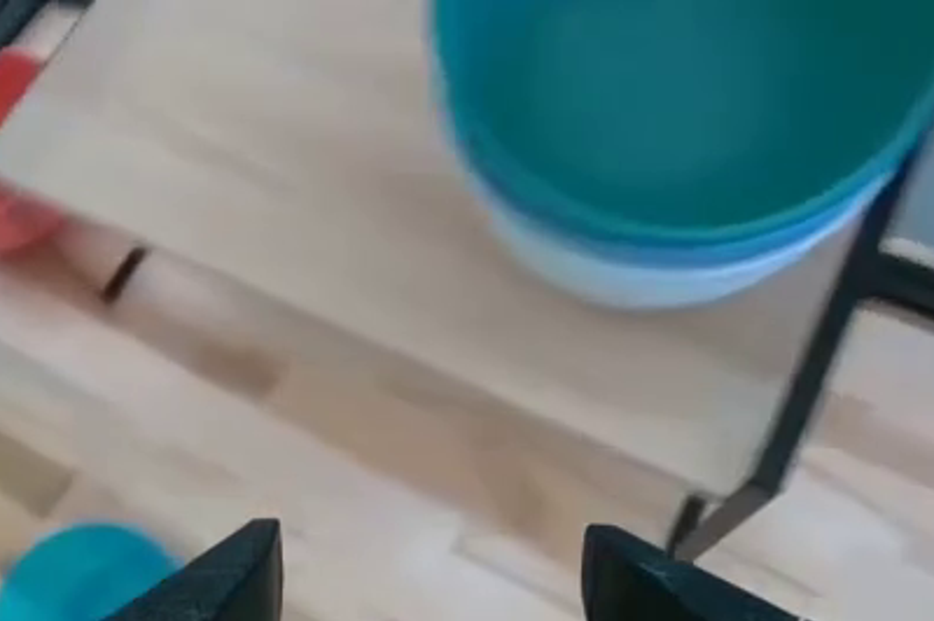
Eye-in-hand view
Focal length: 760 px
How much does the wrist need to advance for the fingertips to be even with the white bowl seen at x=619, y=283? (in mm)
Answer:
About 161 mm along the axis.
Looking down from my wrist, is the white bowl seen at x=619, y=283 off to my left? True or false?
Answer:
false
